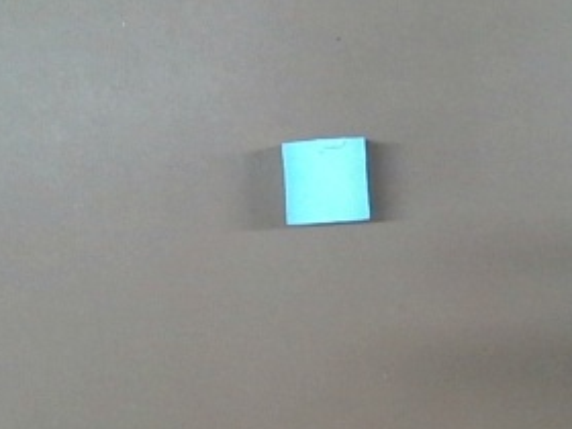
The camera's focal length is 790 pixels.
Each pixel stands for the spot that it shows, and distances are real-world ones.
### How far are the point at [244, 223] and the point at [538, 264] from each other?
Just about 24.1 centimeters.

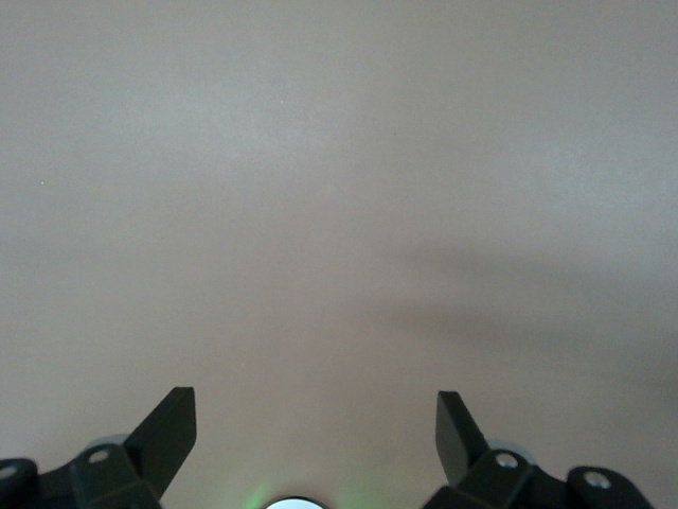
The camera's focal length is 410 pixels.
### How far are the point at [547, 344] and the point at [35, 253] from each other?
Just about 81.0 centimeters.

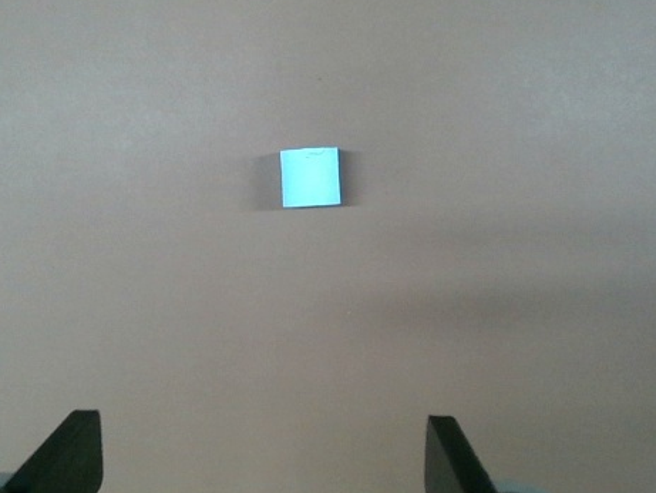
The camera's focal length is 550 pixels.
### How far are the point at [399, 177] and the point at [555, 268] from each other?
Just about 21.7 centimeters.

